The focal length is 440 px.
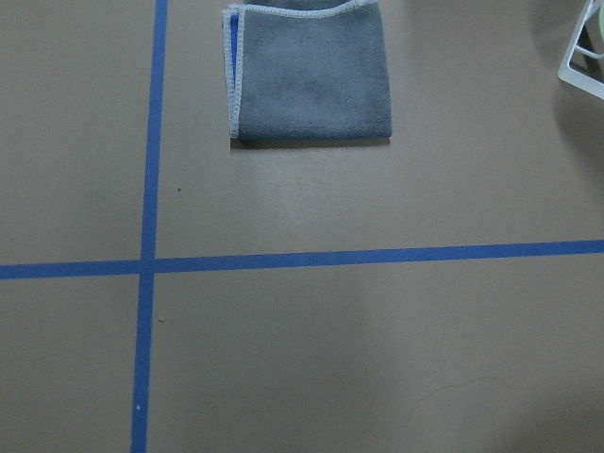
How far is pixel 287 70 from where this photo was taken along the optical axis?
0.344 metres

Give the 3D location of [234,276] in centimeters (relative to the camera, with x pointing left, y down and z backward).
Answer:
(4.9, 3.6, -31.0)

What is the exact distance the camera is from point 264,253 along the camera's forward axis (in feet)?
1.034

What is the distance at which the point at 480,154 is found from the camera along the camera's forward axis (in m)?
0.348

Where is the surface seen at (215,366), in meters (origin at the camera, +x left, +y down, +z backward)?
(0.059, 0.095, -0.292)

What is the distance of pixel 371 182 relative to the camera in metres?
0.336

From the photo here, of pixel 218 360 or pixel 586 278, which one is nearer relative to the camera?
pixel 218 360

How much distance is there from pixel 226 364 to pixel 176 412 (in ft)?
0.141

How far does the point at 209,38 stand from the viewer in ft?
1.184

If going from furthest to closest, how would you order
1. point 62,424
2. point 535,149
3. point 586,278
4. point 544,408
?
point 535,149 → point 586,278 → point 544,408 → point 62,424

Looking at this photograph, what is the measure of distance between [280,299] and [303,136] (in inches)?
4.91

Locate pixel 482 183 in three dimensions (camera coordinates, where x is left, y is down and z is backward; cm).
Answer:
(-14.0, -3.3, -34.2)

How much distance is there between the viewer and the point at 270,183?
1.083ft

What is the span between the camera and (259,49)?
0.347 m

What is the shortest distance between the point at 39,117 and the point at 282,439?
11.59 inches

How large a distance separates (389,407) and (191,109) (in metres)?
0.263

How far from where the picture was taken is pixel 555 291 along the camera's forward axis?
32.2cm

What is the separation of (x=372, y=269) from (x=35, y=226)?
0.796ft

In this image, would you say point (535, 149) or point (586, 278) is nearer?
point (586, 278)

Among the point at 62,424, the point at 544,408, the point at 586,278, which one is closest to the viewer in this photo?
the point at 62,424

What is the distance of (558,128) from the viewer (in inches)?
14.16

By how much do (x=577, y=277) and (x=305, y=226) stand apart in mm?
207
